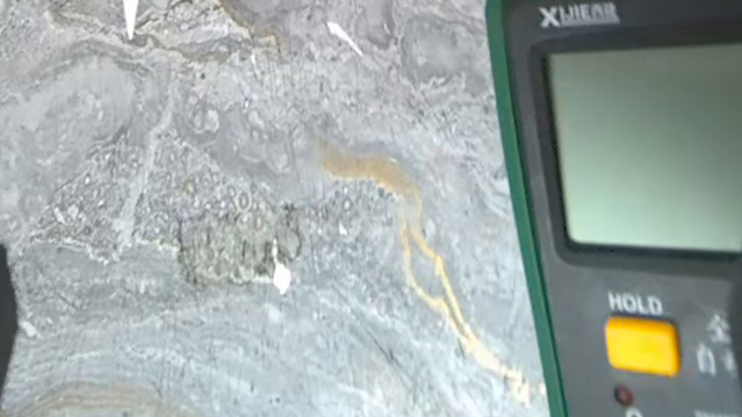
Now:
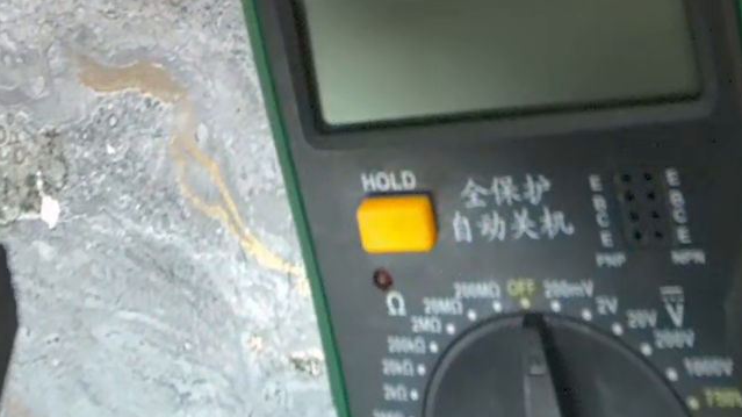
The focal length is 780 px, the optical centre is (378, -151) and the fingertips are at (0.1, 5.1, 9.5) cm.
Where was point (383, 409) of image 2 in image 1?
out of view
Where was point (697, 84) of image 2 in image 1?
out of view
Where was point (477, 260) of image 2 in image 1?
[719, 392]
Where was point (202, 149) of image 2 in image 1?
[429, 243]
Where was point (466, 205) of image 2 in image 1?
[711, 338]
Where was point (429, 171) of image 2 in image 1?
[675, 300]
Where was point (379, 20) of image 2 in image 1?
[632, 153]
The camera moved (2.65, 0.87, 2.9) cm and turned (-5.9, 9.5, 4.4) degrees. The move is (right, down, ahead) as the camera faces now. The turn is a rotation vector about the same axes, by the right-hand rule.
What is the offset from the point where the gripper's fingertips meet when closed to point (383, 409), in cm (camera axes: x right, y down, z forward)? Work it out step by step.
Match in image 1: out of view, so can't triangulate
Depth ≈ 13.3 cm
Right of the camera ≈ 0.1 cm
Down from the camera ≈ 8.9 cm
Offset = (right, down, depth) - fingertips = (0.1, 8.9, 13.3) - (0.1, 5.1, 9.5) = (0.0, 3.8, 3.8) cm
Between the fingers? no
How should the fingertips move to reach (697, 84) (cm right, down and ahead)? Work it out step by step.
Match in image 1: out of view, so can't triangulate
Depth ≈ 11.7 cm
Right of the camera ≈ 4.8 cm
Down from the camera ≈ 3.3 cm
Offset = (right, down, depth) - fingertips = (4.8, 3.3, 11.7) - (0.1, 5.1, 9.5) = (4.7, -1.8, 2.2) cm
Between the fingers? no
